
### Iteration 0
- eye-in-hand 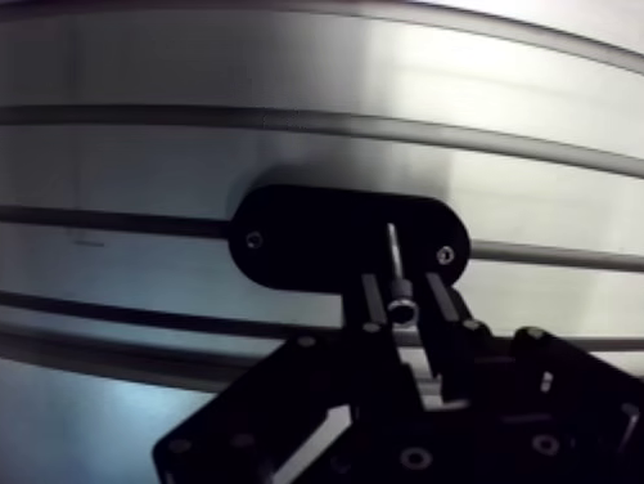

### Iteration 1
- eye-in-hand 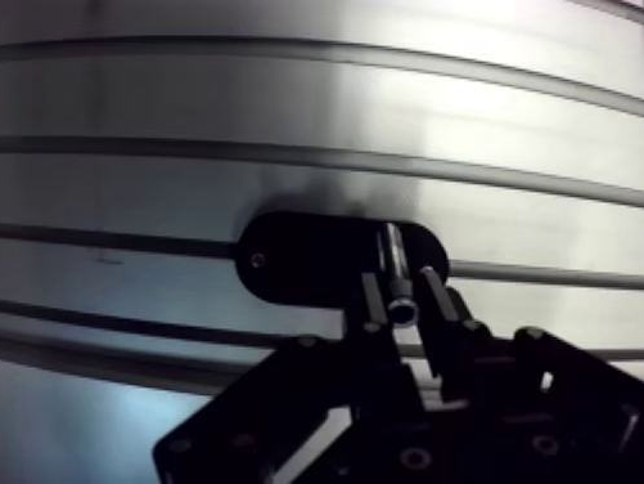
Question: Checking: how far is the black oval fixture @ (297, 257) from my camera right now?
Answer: 23cm.

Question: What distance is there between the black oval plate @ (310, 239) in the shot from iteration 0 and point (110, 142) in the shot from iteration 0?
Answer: 10cm.

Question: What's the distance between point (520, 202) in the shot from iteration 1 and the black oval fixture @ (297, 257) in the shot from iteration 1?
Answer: 12cm.

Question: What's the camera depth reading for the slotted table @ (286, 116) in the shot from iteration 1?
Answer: 22cm.

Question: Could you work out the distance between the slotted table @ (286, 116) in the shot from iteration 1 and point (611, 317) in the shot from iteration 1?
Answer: 22cm.

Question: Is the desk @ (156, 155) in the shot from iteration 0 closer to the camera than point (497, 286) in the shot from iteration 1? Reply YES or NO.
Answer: YES.

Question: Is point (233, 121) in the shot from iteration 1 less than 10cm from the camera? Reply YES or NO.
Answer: NO.

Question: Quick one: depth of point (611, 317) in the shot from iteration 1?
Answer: 26cm.

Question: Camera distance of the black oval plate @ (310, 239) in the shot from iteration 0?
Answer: 21cm.

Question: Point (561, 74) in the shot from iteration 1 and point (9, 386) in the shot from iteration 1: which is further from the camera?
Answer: Point (9, 386) in the shot from iteration 1.

